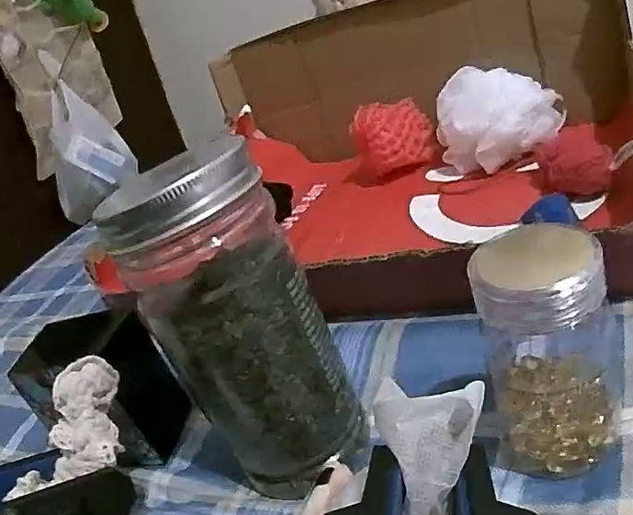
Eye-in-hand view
Point (204, 304) has a depth from the camera of 17.1 cm.
Out of point (368, 241) and point (57, 300), the one further from the camera is point (57, 300).
The estimated depth of point (394, 459) from the camera is 11.2 cm.
Comparing point (324, 45) with point (141, 35), the object at greater depth is point (141, 35).
Point (616, 493) has a depth from the camera of 15.2 cm.
